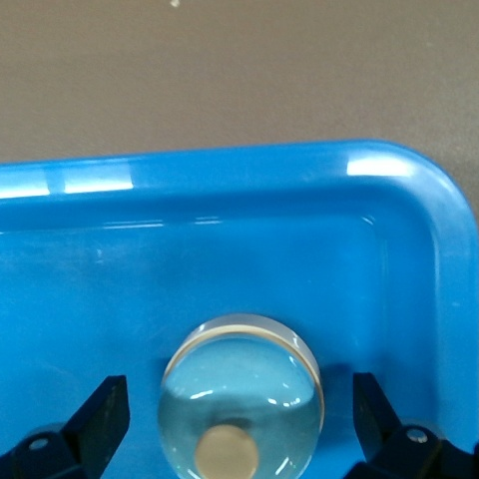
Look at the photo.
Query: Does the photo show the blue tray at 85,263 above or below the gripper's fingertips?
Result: above
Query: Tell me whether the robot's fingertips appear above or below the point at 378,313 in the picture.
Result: below
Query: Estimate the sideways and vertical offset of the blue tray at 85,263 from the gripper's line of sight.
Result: left by 64 mm / up by 51 mm
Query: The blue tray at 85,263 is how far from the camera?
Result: 159 mm
